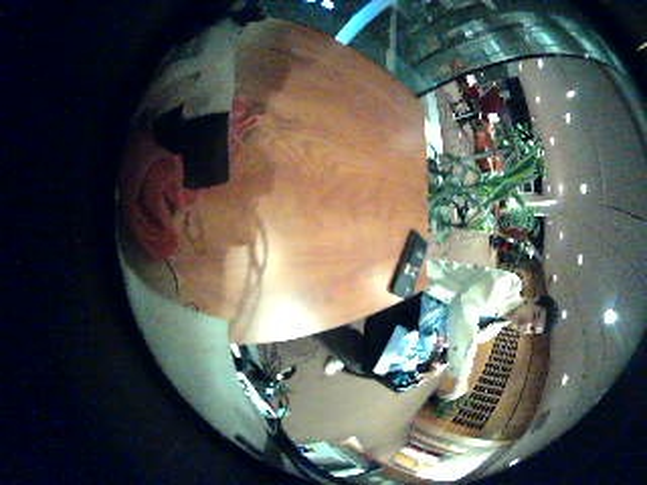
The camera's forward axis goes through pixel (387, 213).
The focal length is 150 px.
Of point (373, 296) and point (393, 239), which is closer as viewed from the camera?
point (373, 296)

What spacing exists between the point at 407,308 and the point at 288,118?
63.9 centimetres

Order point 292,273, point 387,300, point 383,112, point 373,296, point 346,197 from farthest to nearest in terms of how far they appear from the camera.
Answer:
point 383,112
point 387,300
point 373,296
point 346,197
point 292,273

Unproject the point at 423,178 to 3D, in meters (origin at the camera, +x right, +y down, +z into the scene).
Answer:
(0.100, -0.099, 0.418)

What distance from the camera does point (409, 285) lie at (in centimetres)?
33.4

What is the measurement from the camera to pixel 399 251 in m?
0.332

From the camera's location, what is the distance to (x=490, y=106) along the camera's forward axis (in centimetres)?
163.8

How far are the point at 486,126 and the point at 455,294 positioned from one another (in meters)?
4.525

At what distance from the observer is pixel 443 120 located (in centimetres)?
236.5

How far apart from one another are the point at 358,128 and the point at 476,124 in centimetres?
462.6

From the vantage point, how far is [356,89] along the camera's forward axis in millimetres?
267

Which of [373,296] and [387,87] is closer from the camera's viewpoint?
[373,296]

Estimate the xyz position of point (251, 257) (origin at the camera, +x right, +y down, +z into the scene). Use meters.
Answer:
(-0.169, 0.055, 0.142)

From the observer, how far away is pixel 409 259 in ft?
1.087

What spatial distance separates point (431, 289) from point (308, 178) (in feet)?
1.798

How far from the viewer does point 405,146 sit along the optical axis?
14.57 inches

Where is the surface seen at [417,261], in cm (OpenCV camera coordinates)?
(7.1, 11.7, 35.4)

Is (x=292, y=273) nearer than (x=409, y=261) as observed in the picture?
Yes

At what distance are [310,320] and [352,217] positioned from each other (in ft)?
0.593

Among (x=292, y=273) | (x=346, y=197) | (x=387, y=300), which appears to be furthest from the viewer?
(x=387, y=300)

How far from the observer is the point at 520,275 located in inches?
171.23

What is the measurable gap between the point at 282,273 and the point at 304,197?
0.362 feet

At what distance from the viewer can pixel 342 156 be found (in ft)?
0.802
